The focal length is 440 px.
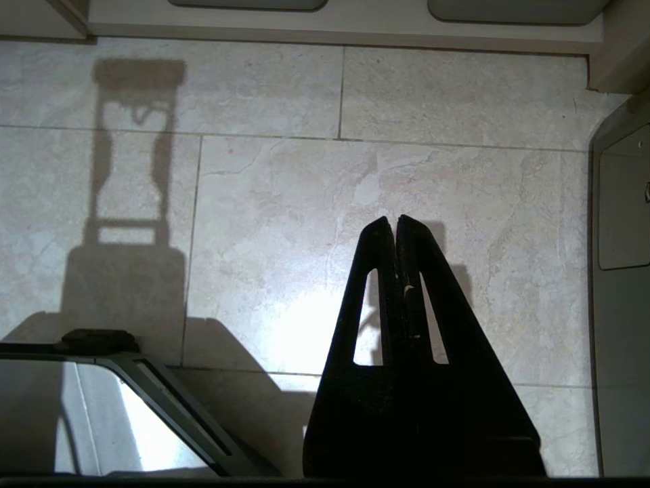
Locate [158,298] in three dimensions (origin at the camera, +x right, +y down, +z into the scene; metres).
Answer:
(-0.218, 0.071, 0.595)

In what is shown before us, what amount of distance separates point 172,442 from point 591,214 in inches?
21.94

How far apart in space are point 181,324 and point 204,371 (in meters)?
0.068

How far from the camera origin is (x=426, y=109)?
587 mm

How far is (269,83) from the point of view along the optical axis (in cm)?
61.0

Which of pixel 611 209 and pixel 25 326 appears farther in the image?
pixel 25 326

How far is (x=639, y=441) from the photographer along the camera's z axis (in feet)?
1.437

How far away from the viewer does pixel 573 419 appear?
0.528 m

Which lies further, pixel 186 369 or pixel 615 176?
pixel 186 369

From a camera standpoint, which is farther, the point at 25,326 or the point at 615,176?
the point at 25,326

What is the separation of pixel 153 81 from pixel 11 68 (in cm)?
20.3

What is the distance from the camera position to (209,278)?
23.22 inches

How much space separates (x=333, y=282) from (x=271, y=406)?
176mm

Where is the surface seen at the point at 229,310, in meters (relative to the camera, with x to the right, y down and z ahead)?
(-0.123, 0.086, 0.583)

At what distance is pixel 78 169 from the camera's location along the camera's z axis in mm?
623

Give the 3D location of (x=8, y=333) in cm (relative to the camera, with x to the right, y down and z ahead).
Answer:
(-41.6, 11.8, 60.7)

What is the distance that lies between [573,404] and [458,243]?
9.85 inches

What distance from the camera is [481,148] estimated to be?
57.5cm

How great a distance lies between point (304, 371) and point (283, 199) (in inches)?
8.88

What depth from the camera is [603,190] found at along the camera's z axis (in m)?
0.517

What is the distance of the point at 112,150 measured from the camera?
0.621 m
